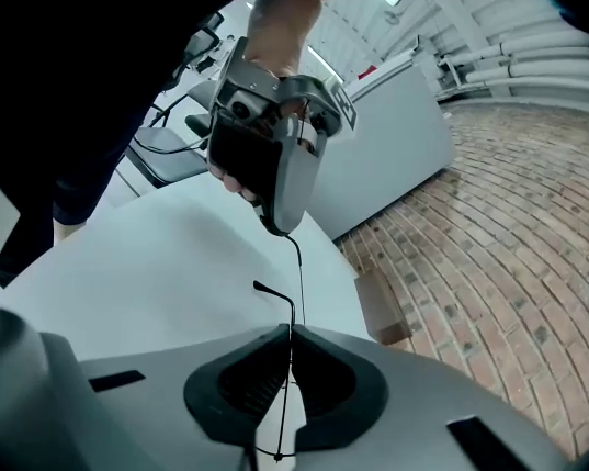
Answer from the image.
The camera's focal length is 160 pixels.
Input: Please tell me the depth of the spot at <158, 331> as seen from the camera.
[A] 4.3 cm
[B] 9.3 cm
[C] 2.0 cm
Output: [B]
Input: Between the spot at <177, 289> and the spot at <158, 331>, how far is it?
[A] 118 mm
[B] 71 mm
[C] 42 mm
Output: [C]
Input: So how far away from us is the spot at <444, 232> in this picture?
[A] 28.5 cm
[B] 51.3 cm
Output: [B]
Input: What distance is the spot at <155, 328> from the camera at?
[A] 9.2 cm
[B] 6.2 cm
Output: [A]
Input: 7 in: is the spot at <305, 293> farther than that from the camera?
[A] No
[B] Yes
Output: [B]
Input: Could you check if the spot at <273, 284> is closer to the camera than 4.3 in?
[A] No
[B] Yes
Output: [A]
